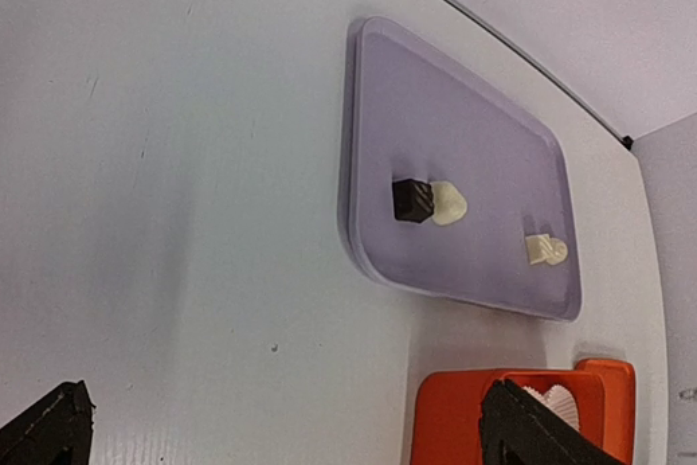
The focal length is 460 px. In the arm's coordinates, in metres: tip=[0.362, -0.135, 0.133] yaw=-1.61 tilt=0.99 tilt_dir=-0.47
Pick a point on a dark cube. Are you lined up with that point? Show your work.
Dark cube: at (411, 194)
Where the gripper would land if lowered vertically: (141, 387)
Offset right in the image ≈ 0.164 m
Offset up in the image ≈ 0.126 m
Image right, in the arm's axes = (cos(yaw), sin(yaw)) = (cos(-1.61), sin(-1.61)) = (-0.039, -0.999)
Image up, in the arm's axes = (-sin(yaw), cos(yaw)) = (0.999, -0.039)
Move = offset right * image right + offset up * image up = 0.164 * (-0.039, -0.999) + 0.126 * (0.999, -0.039) = (0.119, -0.169) m
Goal = tip + move = (0.362, -0.135) + (0.119, -0.169) = (0.481, -0.304) m
Length of the move = sqrt(0.119^2 + (-0.169)^2) = 0.207 m
Lined up (within 0.02 m)? 0.207 >= 0.02, so no
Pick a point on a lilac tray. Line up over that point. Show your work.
Lilac tray: at (429, 121)
Where the gripper would land if lowered vertically: (141, 387)
Offset right in the image ≈ 0.207 m
Offset up in the image ≈ 0.201 m
Image right, in the arm's axes = (cos(yaw), sin(yaw)) = (cos(-1.61), sin(-1.61)) = (-0.039, -0.999)
Image up, in the arm's axes = (-sin(yaw), cos(yaw)) = (0.999, -0.039)
Move = offset right * image right + offset up * image up = 0.207 * (-0.039, -0.999) + 0.201 * (0.999, -0.039) = (0.193, -0.215) m
Goal = tip + move = (0.362, -0.135) + (0.193, -0.215) = (0.555, -0.350) m
Length of the move = sqrt(0.193^2 + (-0.215)^2) = 0.289 m
Already lined up (within 0.02 m)? 0.289 >= 0.02, so no
